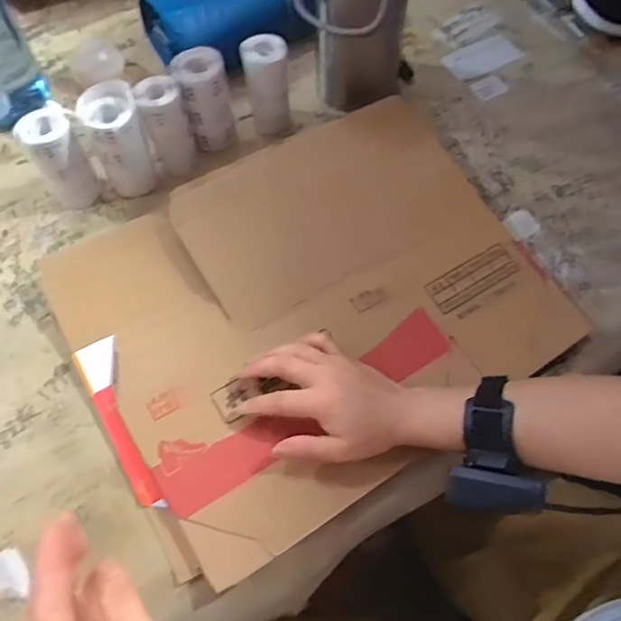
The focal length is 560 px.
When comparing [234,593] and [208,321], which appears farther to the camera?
[208,321]

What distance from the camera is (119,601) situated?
27.5cm

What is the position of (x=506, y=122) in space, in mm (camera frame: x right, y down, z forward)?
(242, -232, 688)

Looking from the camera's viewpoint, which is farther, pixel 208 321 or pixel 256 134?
pixel 256 134

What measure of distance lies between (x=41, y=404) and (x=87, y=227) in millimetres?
203

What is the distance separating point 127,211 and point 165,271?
0.108 metres

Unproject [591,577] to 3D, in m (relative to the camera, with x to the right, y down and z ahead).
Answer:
(0.277, 0.263, 0.550)

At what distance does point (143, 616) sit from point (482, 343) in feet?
1.274

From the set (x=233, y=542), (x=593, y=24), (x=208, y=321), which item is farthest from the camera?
(x=593, y=24)

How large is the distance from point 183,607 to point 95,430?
0.169 m

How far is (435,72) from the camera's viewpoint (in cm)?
73.1

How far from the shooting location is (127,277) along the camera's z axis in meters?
0.561

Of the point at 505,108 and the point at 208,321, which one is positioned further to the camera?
the point at 505,108

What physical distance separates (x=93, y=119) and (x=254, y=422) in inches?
13.19

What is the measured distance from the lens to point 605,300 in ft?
2.067

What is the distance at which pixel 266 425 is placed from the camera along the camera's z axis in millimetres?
499

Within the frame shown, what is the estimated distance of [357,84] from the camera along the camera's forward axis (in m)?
0.657

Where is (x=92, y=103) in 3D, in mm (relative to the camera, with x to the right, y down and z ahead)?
(-216, -206, 554)

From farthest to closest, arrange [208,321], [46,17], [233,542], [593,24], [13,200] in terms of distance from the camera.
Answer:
[46,17]
[593,24]
[13,200]
[208,321]
[233,542]

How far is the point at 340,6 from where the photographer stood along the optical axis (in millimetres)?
560

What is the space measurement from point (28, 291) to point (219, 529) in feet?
1.025

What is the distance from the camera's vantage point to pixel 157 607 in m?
0.460

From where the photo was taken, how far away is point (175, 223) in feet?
1.808
